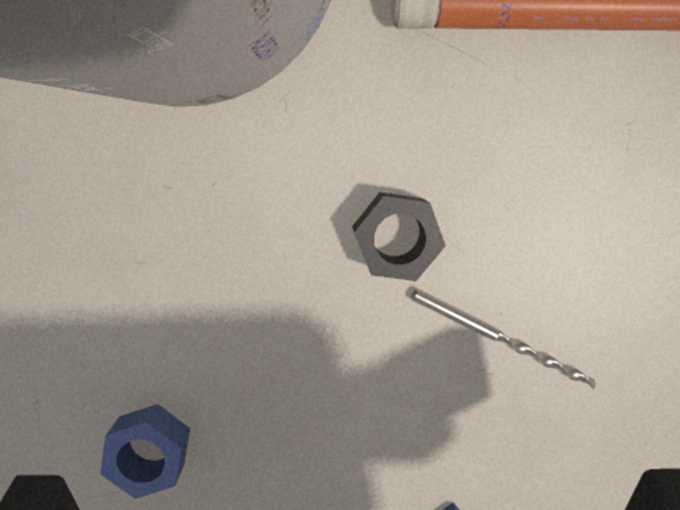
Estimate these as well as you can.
more distant: the point at (651,437) or the nut at pixel (409,259)	point at (651,437)
closer one (the point at (283,61), the point at (551,423))	point at (283,61)
the pen at pixel (538,15) range from camera (centimetres)	12.3
estimated depth of the point at (148,258) (centimetres)	14.2
the point at (5,371) depth estimate (centimetres)	14.7
the point at (344,344) range from camera (centimetres)	14.8
the point at (181,347) depth (from camera) (centimetres)	14.7
direct distance the pen at pixel (538,15)–the point at (551,423) (centimetres)	10.6
